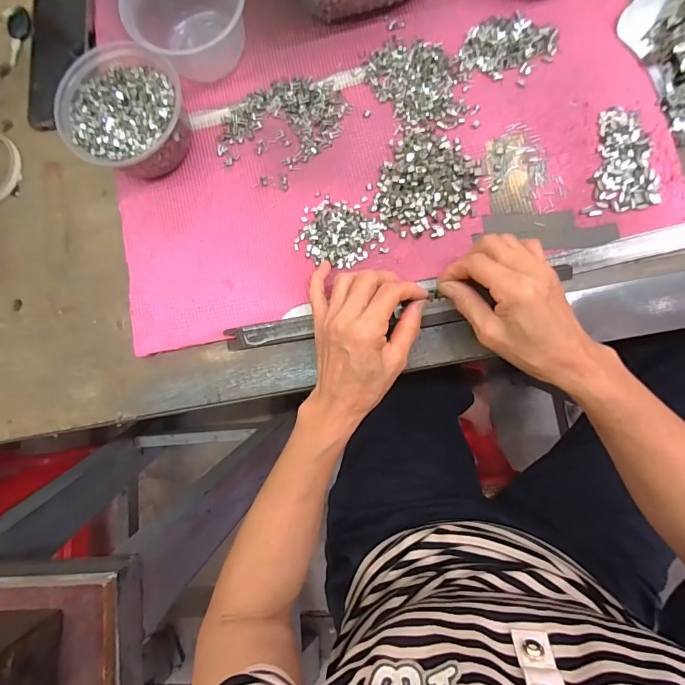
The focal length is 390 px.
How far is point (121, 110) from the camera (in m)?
0.347
